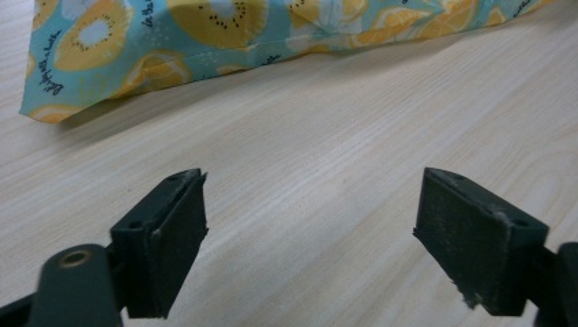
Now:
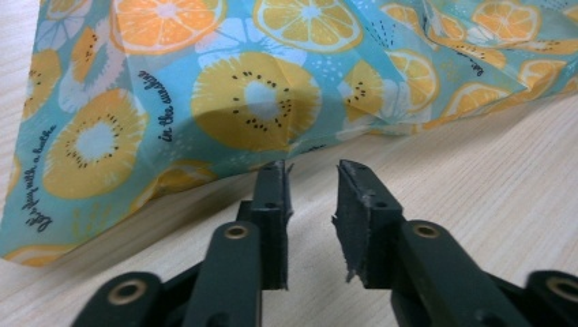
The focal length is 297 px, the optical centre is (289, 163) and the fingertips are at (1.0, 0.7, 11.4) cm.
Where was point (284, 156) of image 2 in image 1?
[244, 58]
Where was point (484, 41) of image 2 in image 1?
out of view
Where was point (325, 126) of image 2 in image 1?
[274, 30]
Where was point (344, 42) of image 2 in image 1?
out of view
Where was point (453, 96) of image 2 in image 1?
[380, 12]
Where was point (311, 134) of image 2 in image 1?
[264, 37]
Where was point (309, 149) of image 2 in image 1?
[267, 58]
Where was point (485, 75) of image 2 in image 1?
[410, 3]
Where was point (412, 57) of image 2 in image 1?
out of view
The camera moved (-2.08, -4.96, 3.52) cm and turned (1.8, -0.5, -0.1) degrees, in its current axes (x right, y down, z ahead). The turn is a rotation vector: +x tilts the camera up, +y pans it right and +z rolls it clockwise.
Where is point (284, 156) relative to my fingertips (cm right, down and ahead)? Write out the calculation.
Same point in image 1: (244, 58)
Lens distortion: small
With the camera's turn undone = (244, 58) rotated by (-1.8, 0.5, 0.1) degrees = (247, 68)
Disparity in y = 68 - 156 = -88 px
Pixels from centre = 68 - 163 = -95 px
Depth = (focal length * move down - pixels from centre * move ahead) / disparity = (297 * (-4.96) - (-95) * 3.52) / (-88) = (-1473.12 - (-334.4)) / (-88) = -1138.72 / (-88) = 12.9 cm
Right of the camera = (x - centre x) * depth / focal length = (284 - 289) * 12.9 / 297 = -0.2 cm
Down from the camera = (y - centre y) * depth / focal length = (156 - 163) * 12.9 / 297 = -0.3 cm
Offset = (right, down, depth) - fingertips = (-0.2, -0.3, 12.9) - (1.0, 0.7, 11.4) = (-1.2, -1.0, 1.5) cm
Is that point where the fingertips would close? no
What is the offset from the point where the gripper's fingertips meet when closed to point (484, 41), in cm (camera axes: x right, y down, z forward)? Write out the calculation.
Same point in image 1: out of view, so can't triangulate
Estimated depth: about 18.5 cm
Right of the camera: about 12.3 cm
Down from the camera: about -7.7 cm
Offset = (right, down, depth) - fingertips = (12.3, -7.7, 18.5) - (1.0, 0.7, 11.4) = (11.3, -8.4, 7.1) cm
Is that point where the fingertips would close? no
